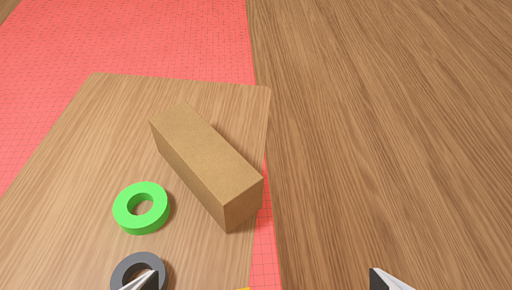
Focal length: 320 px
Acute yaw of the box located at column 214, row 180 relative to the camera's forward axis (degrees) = 41
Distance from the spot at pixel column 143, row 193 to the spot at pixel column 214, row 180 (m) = 0.108
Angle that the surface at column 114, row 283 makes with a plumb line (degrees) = 90
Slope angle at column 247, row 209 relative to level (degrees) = 90
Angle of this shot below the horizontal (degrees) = 50
